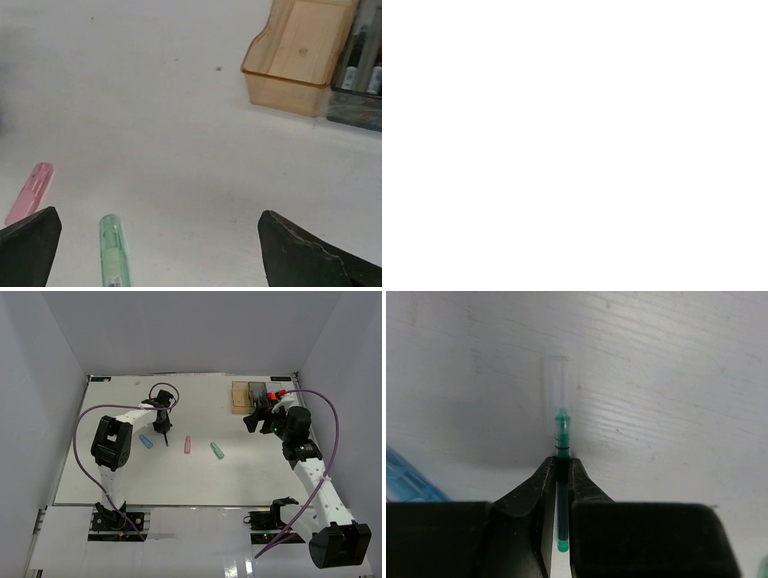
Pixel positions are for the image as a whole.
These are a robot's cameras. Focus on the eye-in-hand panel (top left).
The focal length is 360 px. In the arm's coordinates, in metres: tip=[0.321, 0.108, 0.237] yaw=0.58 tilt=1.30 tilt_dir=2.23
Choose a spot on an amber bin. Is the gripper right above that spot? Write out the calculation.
Amber bin: pixel (298, 90)
Going straight down, the gripper lands at: (226, 281)
Error right in the image: about 0.082 m
Error up in the image: about 0.160 m
Image right, in the arm's axes = (cos(yaw), sin(yaw)) = (cos(0.58), sin(0.58)) = (0.836, 0.548)
Image up, in the arm's axes = (-sin(yaw), cos(yaw)) = (-0.548, 0.836)
Move = error right * image right + error up * image up = 0.082 * (0.836, 0.548) + 0.160 * (-0.548, 0.836) = (-0.019, 0.179) m
Target = tip + move = (0.321, 0.108) + (-0.019, 0.179) = (0.302, 0.287) m
Distance to move = sqrt((-0.019)^2 + 0.179^2) = 0.180 m
Lined up (within 0.02 m)? 0.180 >= 0.02, so no
